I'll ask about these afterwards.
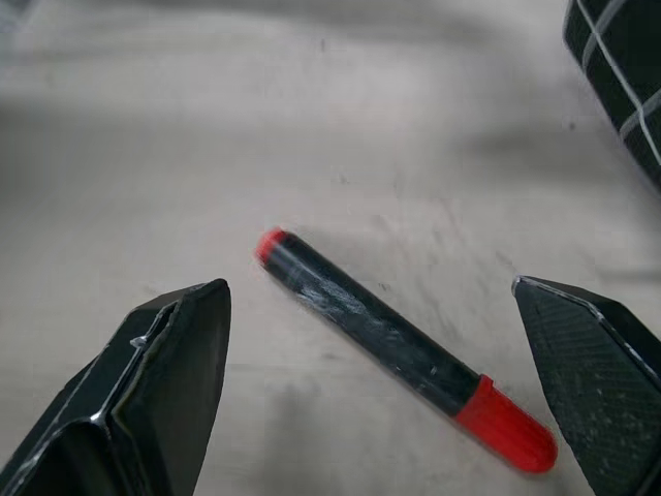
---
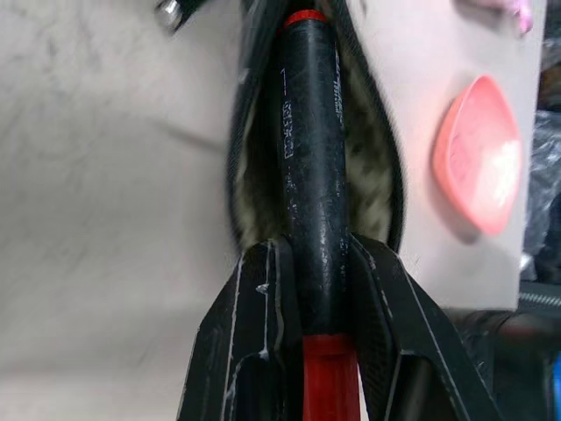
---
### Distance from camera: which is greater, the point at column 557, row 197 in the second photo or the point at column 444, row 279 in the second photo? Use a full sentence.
Of the point at column 557, row 197 in the second photo and the point at column 444, row 279 in the second photo, the more distant from the viewpoint is the point at column 557, row 197 in the second photo.

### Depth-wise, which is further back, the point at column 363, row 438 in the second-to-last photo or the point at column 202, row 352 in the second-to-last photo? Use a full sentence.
Comparing how far the point at column 363, row 438 in the second-to-last photo and the point at column 202, row 352 in the second-to-last photo are from the camera, the farther is the point at column 363, row 438 in the second-to-last photo.

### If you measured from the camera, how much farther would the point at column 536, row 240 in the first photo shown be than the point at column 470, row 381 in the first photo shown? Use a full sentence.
The range offset of the point at column 536, row 240 in the first photo shown beyond the point at column 470, row 381 in the first photo shown is 0.037 m.

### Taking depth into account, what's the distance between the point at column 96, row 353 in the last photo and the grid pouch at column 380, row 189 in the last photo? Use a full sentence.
Taking depth into account, the point at column 96, row 353 in the last photo and the grid pouch at column 380, row 189 in the last photo are 0.151 m apart.

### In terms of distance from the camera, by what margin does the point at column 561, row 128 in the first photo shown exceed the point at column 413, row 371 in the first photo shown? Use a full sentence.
The depth of the point at column 561, row 128 in the first photo shown exceeds that of the point at column 413, row 371 in the first photo shown by 0.058 m.

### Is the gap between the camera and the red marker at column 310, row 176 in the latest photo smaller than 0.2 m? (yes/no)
yes

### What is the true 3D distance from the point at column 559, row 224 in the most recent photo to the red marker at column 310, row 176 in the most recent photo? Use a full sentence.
A string stretched from the point at column 559, row 224 in the most recent photo to the red marker at column 310, row 176 in the most recent photo would measure 0.810 m.

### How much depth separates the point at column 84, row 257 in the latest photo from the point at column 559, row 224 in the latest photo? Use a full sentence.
The depth of the point at column 559, row 224 in the latest photo minus the depth of the point at column 84, row 257 in the latest photo comes out to 0.519 m.

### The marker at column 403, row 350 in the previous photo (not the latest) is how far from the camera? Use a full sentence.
From where the picture was taken, the marker at column 403, row 350 in the previous photo (not the latest) is about 0.134 m away.

